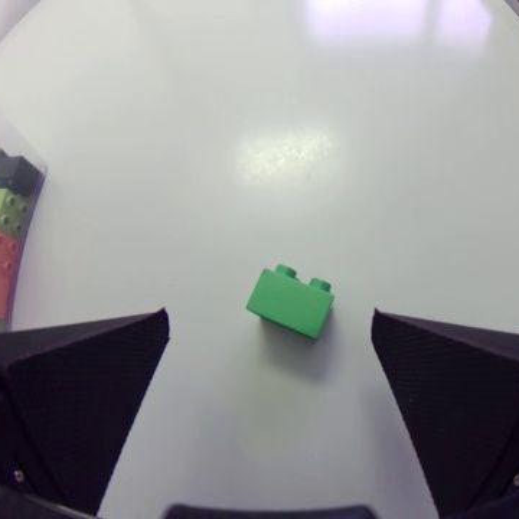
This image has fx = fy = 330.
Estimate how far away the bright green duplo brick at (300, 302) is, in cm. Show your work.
Physical span ≈ 3.2 cm
Opposite edges: (256, 284), (328, 314)
Span in pixels = sqrt((328 - 256)^2 + (314 - 284)^2) = 78 px
Depth = focal length * physical span / span in pixels = 330 * 3.2 / 78 = 13.5 cm
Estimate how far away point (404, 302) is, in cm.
15.0
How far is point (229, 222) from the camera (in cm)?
18.0
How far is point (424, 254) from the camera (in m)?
0.16
